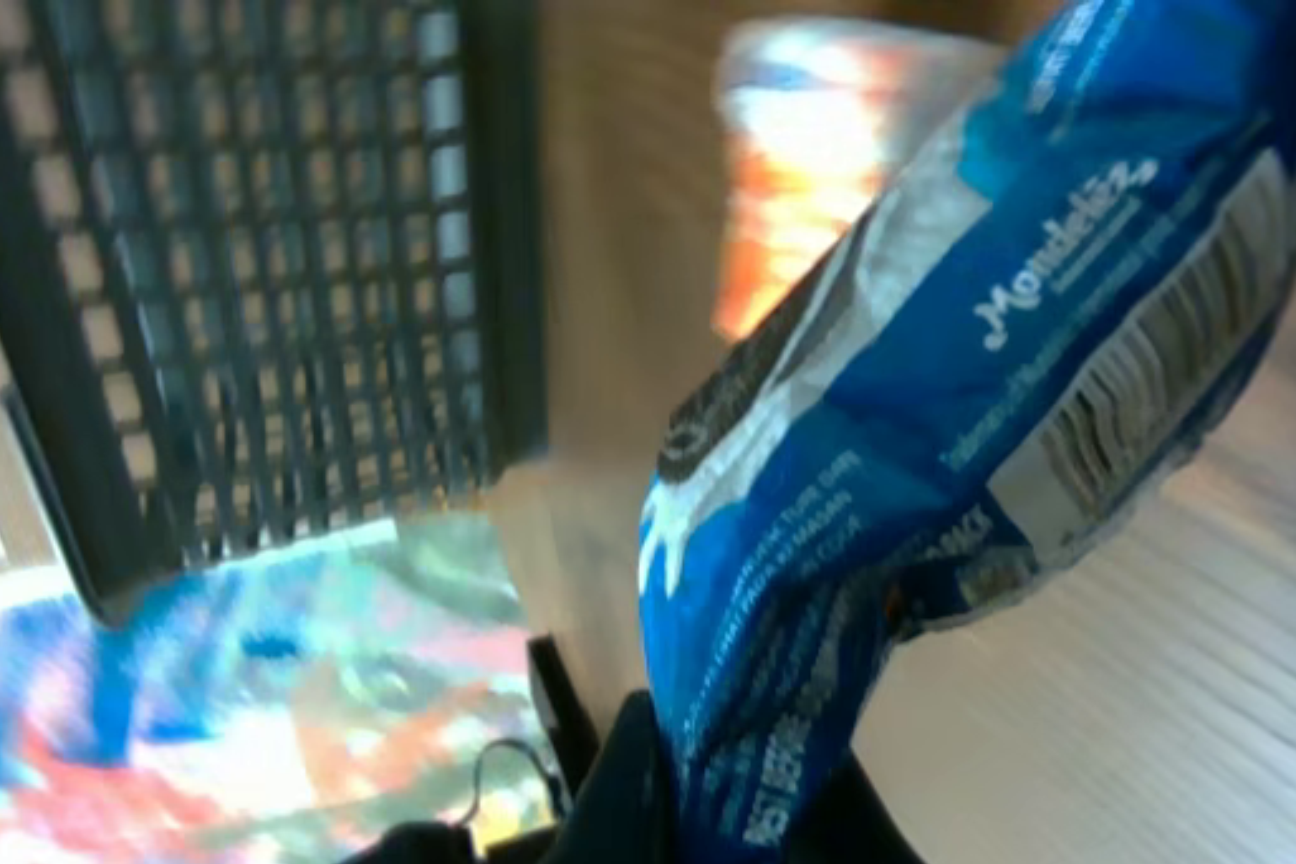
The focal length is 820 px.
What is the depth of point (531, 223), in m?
0.50
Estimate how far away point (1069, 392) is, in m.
0.06
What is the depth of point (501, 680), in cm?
111.7
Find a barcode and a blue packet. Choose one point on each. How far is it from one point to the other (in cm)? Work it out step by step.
Barcode: pixel (1165, 380), depth ≈ 6.5 cm
Blue packet: pixel (963, 456), depth ≈ 6.2 cm
Gap across the image ≈ 1.8 cm
Depth gap = 6.5 − 6.2 = 0.3 cm
Total distance = √(gap across the image² + depth gap²) = √(1.8² + 0.3²) = 1.8 cm
